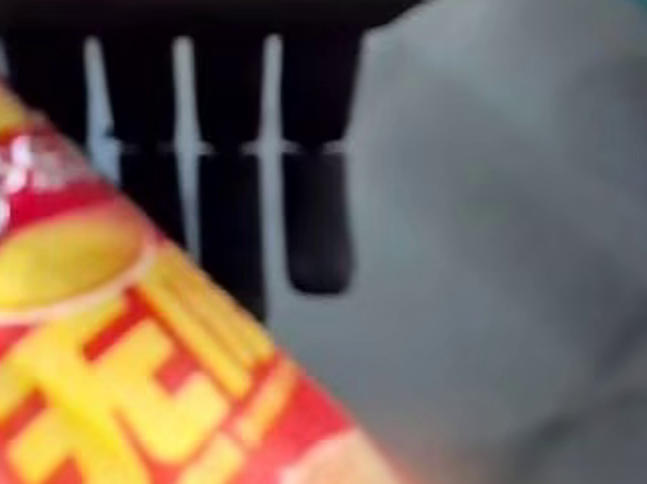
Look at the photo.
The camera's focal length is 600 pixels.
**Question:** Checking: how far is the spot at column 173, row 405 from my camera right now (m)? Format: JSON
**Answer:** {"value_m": 0.073}

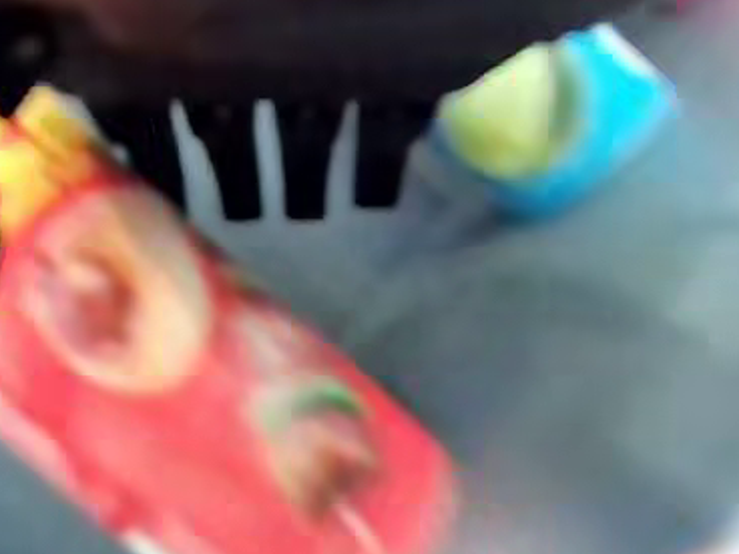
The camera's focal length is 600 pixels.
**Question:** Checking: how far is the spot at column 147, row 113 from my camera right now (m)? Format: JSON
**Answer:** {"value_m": 0.089}

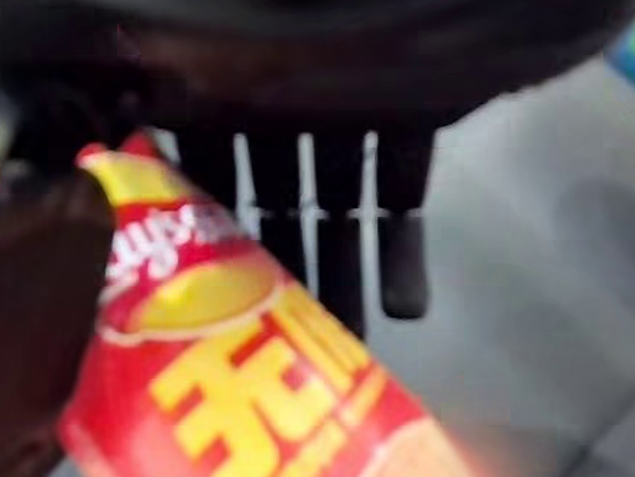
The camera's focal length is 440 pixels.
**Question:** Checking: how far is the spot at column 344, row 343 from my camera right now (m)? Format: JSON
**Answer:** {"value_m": 0.085}

